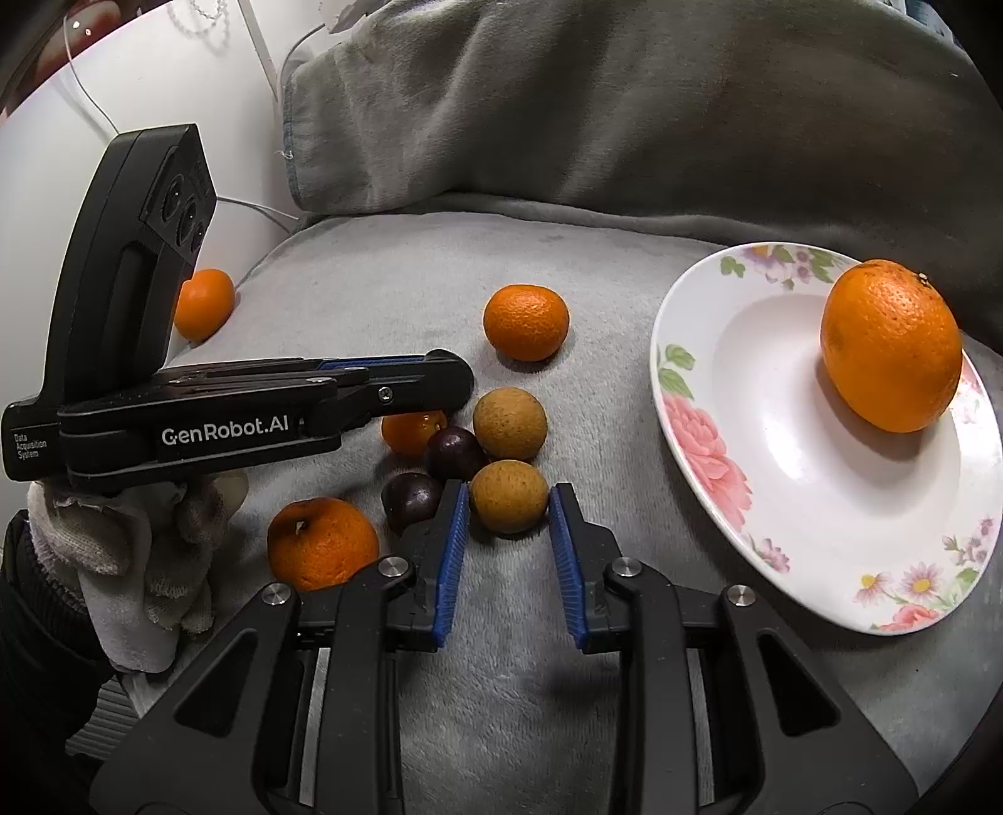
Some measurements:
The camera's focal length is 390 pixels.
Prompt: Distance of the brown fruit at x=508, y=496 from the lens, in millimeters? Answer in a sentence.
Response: From where the picture was taken, the brown fruit at x=508, y=496 is about 116 millimeters away.

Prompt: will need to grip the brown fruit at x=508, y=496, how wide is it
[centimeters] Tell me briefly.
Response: For the brown fruit at x=508, y=496, the width is 2.5 centimeters.

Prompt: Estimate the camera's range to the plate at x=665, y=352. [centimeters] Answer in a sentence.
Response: The z-distance from the camera to the plate at x=665, y=352 is 12.4 centimeters.

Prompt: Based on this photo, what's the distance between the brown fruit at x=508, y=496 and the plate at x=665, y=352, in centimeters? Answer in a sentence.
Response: The direct distance between the brown fruit at x=508, y=496 and the plate at x=665, y=352 works out to 7.1 centimeters.

